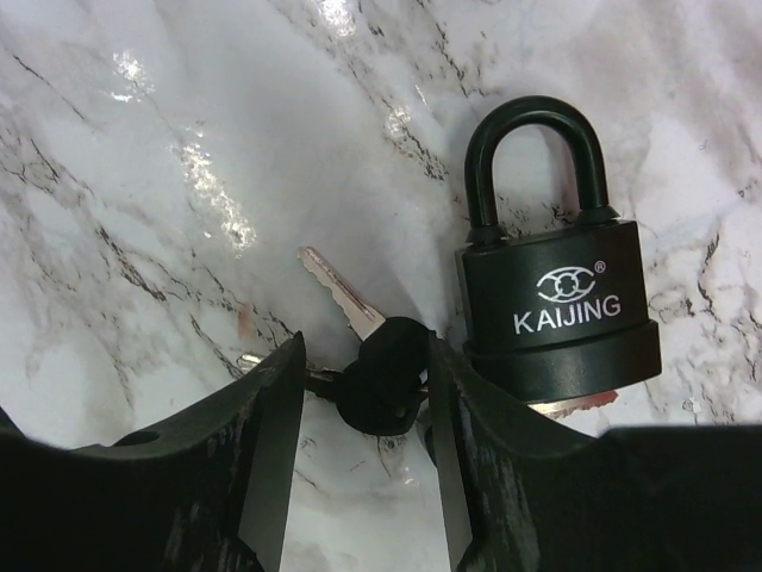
The physical length of the padlock comes to roughly 8.7 cm.
The scene depth at the padlock is 13.3 cm.
Measured across, the padlock comes to 5.2 cm.
